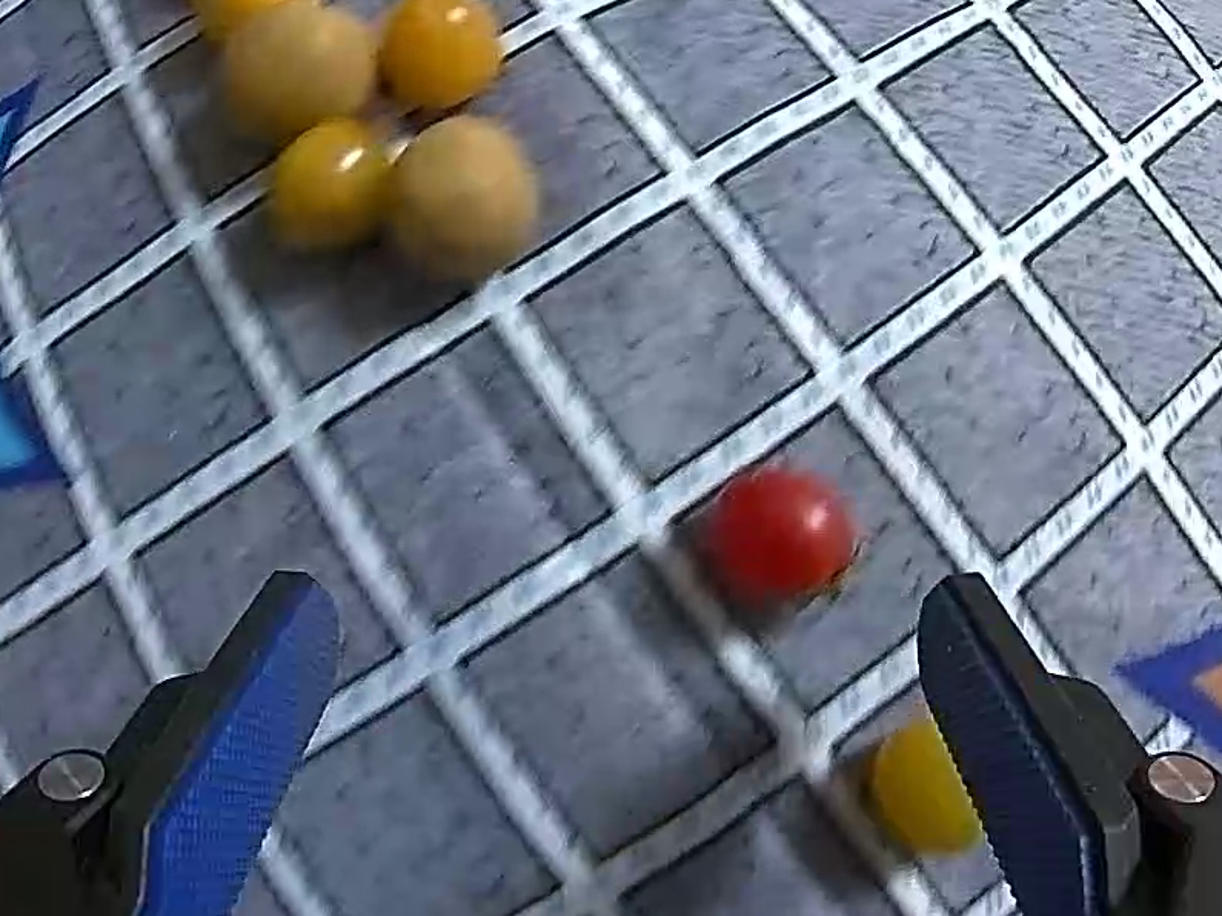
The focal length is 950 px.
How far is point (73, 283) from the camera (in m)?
0.153
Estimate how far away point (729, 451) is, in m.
0.147
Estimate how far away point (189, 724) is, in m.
0.080
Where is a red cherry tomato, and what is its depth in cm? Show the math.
Pixel: (783, 529)
Edges: (707, 544), (852, 520)
Span in pixels = sqrt((852 - 707)^2 + (544 - 520)^2) = 147 px
Actual span ≈ 2.1 cm
Depth = focal length * actual span / span in pixels = 950 * 2.1 / 147 = 13.6 cm
